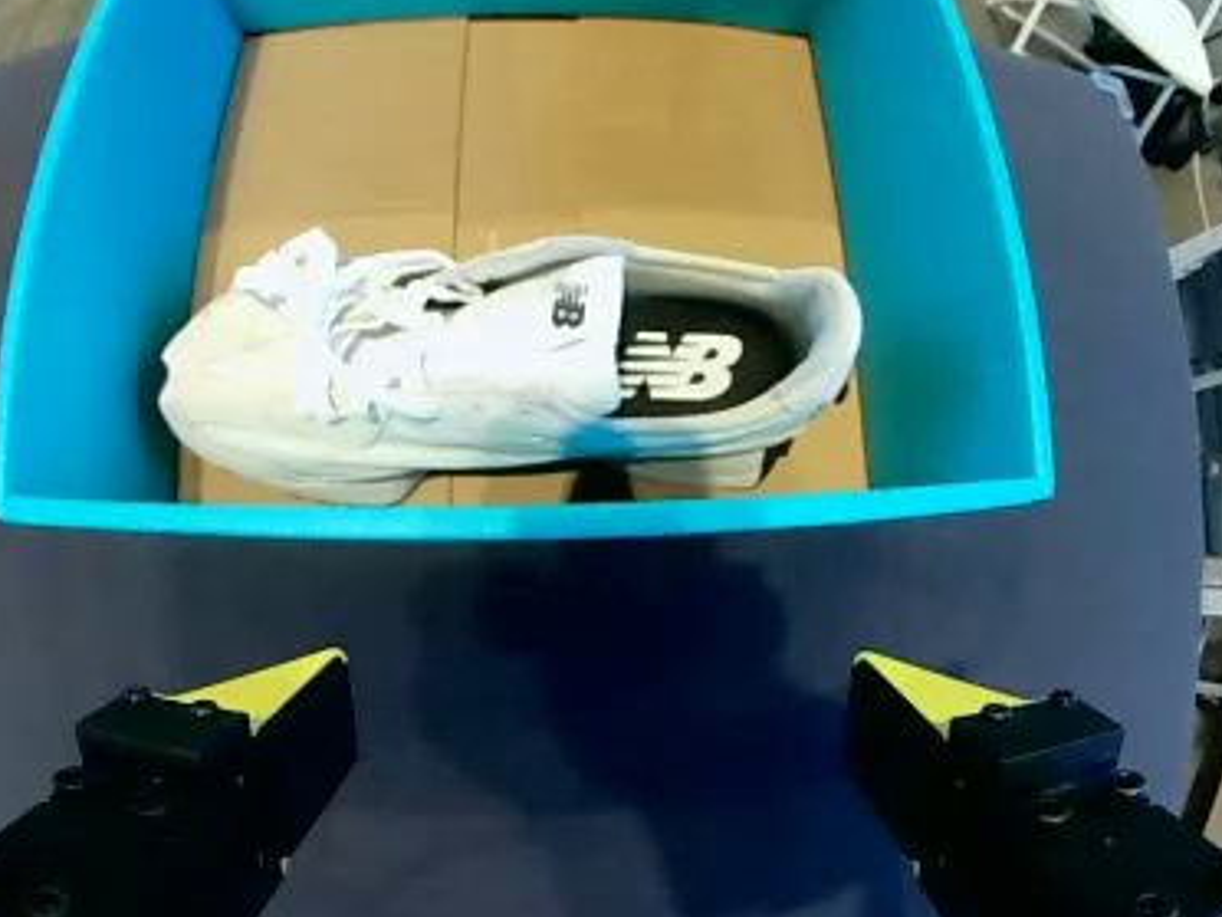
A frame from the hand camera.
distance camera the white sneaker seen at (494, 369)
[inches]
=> Roughly 8.6 in.
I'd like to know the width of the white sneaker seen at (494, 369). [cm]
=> It measures about 7.9 cm.
